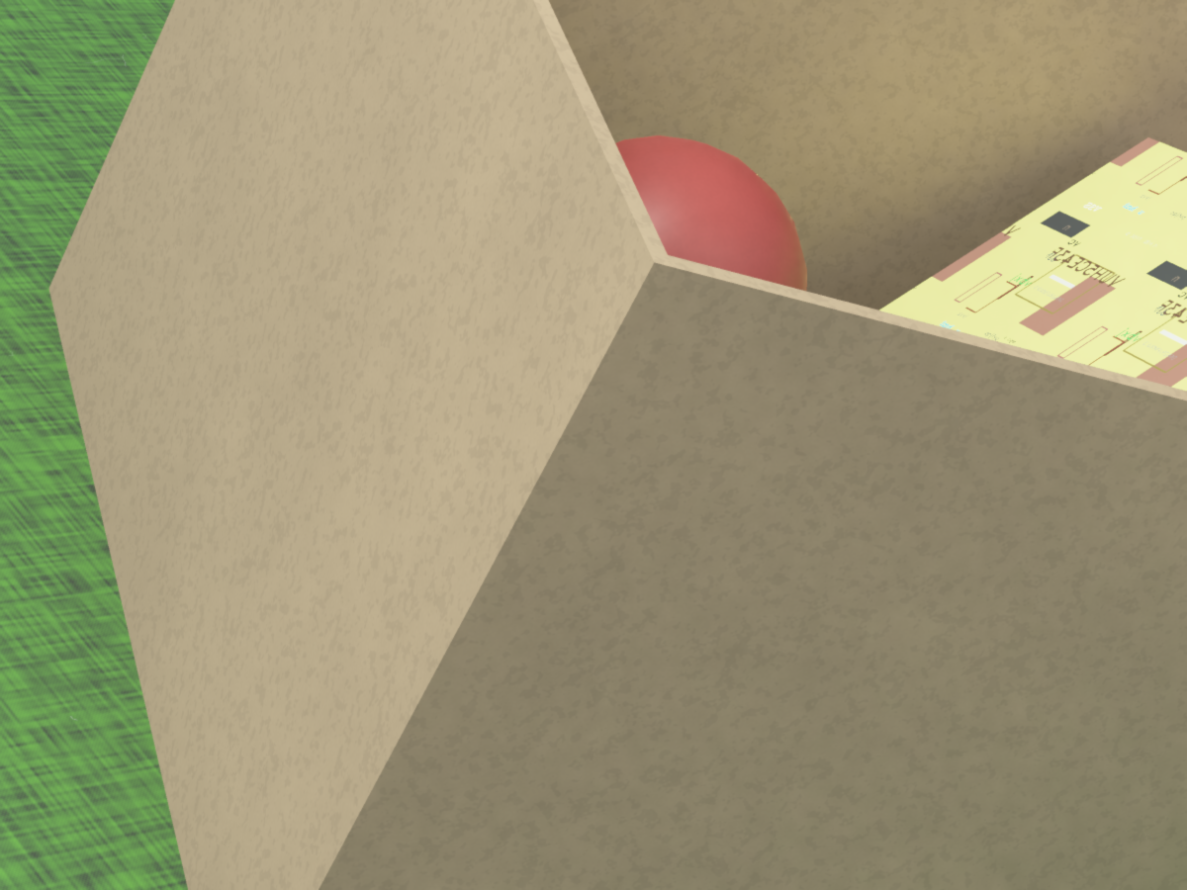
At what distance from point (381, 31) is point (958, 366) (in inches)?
7.31

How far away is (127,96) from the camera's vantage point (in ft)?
3.73

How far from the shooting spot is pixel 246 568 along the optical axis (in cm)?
84.7

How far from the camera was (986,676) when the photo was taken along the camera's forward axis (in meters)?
0.78

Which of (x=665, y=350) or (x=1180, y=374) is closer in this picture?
(x=665, y=350)

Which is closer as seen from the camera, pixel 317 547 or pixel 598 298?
pixel 598 298

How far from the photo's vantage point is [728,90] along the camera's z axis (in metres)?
1.04

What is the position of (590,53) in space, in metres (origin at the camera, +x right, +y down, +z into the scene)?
(-0.001, -0.110, 1.017)

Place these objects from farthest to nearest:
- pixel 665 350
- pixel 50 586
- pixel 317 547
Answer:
1. pixel 50 586
2. pixel 317 547
3. pixel 665 350

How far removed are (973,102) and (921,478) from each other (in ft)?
1.11

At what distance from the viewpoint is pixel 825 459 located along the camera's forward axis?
733mm

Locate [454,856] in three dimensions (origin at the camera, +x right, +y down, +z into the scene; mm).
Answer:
(-30, 88, 776)

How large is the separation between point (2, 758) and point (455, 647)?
0.16 metres

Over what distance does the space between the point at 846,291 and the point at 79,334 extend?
24.0 cm

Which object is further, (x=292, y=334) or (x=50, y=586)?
(x=50, y=586)

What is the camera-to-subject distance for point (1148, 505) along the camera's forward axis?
0.76 metres

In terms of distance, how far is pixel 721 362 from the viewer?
2.334 ft

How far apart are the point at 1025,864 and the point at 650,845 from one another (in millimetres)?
93

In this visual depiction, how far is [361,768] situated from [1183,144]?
42.8 cm

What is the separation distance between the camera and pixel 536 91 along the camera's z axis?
757mm

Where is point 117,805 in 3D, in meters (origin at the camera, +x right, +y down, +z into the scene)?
(-0.112, 0.085, 0.851)

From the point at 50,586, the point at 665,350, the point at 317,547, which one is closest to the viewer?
the point at 665,350

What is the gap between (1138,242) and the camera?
3.325 feet
